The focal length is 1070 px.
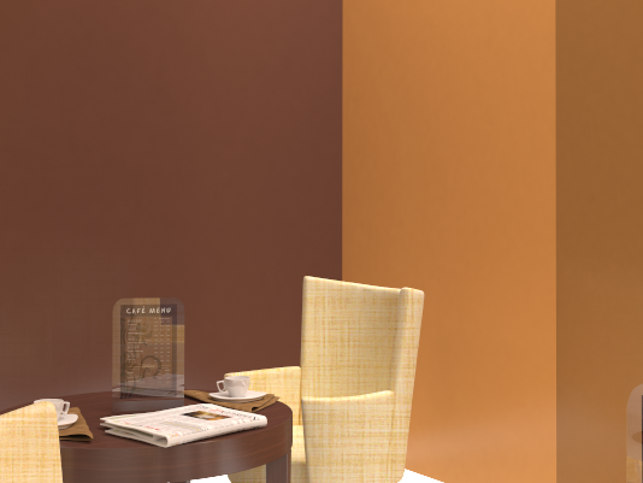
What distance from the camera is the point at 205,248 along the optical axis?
4.91 m

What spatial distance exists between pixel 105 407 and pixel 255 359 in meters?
1.80

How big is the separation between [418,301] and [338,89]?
6.33 feet

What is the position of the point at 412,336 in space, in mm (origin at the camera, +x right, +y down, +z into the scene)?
(306, 319, 3596)

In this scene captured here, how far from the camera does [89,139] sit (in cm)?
459

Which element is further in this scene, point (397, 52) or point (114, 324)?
point (397, 52)

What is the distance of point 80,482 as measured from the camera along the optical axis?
9.07 feet

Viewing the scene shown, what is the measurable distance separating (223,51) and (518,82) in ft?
4.83

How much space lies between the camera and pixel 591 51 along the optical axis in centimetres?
381

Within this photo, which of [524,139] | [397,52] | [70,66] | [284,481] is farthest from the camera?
[397,52]

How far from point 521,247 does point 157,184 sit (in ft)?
5.43

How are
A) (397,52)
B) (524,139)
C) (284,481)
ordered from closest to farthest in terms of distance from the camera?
(284,481), (524,139), (397,52)

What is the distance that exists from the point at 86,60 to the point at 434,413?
7.00 ft

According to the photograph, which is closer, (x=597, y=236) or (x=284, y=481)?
(x=284, y=481)

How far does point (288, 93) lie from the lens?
512cm

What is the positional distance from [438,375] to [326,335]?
0.76 m

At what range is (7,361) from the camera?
443cm

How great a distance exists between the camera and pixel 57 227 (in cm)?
453

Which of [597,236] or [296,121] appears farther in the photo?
[296,121]

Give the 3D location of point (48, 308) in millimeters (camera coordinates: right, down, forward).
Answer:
(-1128, 277, 4521)

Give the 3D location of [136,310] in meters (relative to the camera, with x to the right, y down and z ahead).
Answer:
(-0.55, 0.20, 3.22)

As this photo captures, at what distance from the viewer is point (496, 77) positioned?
4270 mm

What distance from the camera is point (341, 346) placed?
4.09 m
